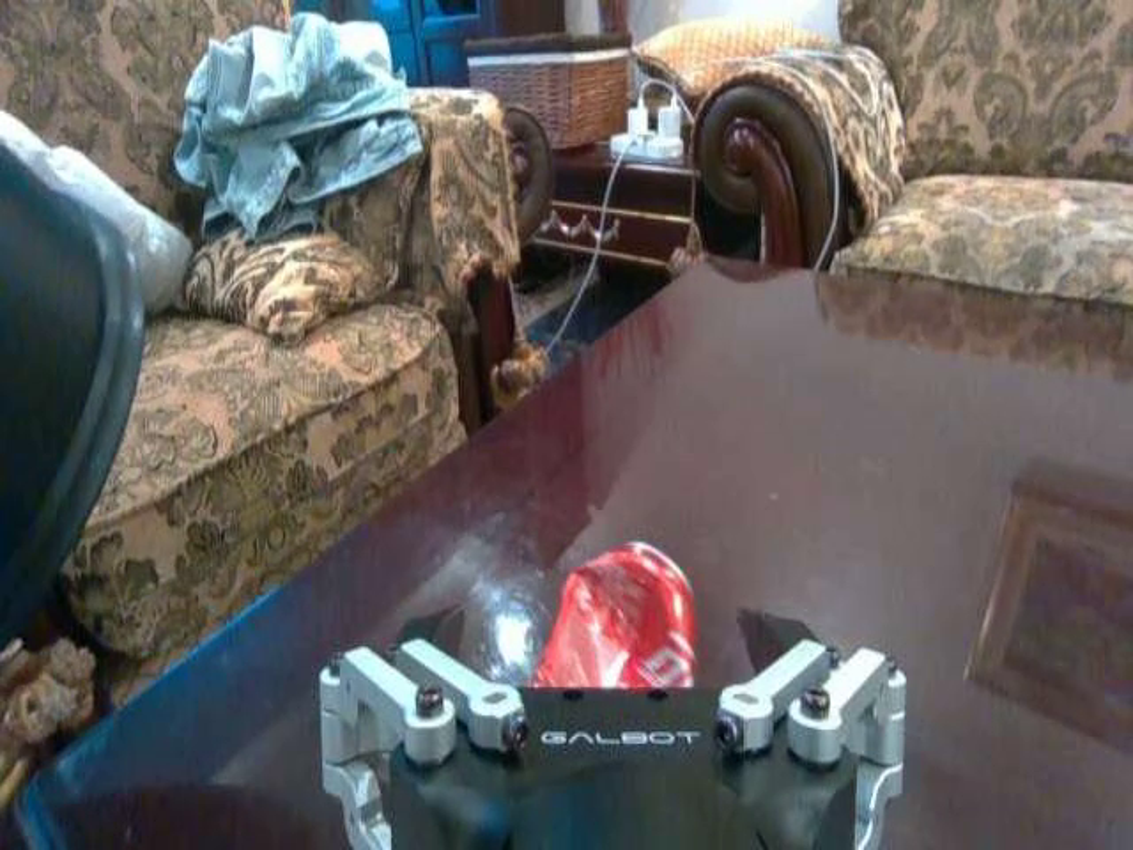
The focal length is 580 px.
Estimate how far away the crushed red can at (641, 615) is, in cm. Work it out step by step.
True size ≈ 6.8 cm
Opposite edges: (556, 615), (694, 615)
Size in pixels = 694 - 556 = 138 px
Depth = focal length · true size / size in pixels = 580 · 6.8 / 138 = 28.6 cm
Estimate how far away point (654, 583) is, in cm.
28.6
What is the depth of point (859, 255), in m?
1.115
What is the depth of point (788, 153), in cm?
115.9
